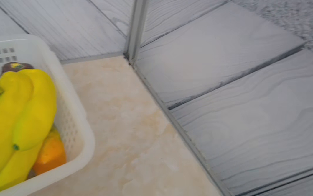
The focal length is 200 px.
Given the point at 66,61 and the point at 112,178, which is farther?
the point at 66,61

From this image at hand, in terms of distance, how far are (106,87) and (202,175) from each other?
262 mm

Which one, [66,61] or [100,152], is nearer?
[100,152]

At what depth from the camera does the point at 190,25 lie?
434 millimetres

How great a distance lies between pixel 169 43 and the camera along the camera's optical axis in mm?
477

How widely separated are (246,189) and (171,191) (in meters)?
0.149

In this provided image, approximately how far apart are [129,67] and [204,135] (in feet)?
0.797

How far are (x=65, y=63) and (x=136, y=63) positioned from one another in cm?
19.0

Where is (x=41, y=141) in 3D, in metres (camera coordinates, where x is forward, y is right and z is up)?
(0.217, -0.139, -0.049)

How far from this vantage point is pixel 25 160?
19.2 centimetres

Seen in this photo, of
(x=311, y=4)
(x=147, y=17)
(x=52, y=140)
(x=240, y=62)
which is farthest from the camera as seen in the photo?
(x=147, y=17)

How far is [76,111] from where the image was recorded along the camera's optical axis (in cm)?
23.6

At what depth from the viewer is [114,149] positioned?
1.108ft

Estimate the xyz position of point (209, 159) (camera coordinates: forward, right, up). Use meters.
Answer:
(0.425, 0.105, -0.119)

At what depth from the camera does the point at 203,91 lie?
42.7 cm

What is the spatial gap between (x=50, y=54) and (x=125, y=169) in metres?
0.212

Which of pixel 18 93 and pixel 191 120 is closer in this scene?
pixel 18 93

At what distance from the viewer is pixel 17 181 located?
0.179 meters

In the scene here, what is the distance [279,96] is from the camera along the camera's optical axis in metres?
0.336

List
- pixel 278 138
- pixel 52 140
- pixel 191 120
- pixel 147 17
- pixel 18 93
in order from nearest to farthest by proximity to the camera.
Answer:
pixel 18 93 → pixel 52 140 → pixel 278 138 → pixel 191 120 → pixel 147 17

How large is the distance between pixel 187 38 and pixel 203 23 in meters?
0.043

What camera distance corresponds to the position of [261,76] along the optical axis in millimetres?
349

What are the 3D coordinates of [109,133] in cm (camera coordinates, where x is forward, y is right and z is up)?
(35.8, -9.0, -6.3)
